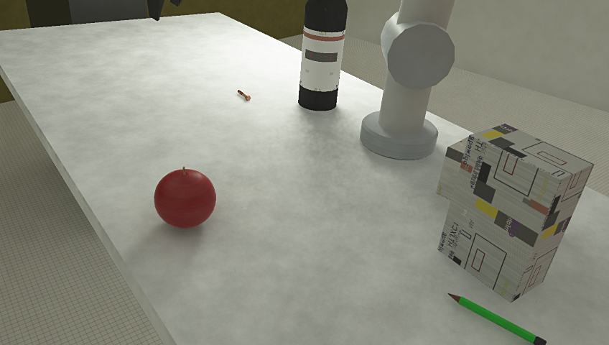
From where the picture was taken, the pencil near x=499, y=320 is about 50 centimeters away.
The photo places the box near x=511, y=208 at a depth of 50 centimeters.
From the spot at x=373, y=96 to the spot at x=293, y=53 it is 31 centimeters.
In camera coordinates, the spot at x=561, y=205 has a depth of 48 centimeters.
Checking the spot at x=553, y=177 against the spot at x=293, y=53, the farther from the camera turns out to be the spot at x=293, y=53.
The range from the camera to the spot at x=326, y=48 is 87 centimeters.
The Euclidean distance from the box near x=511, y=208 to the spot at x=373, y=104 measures 52 centimeters.
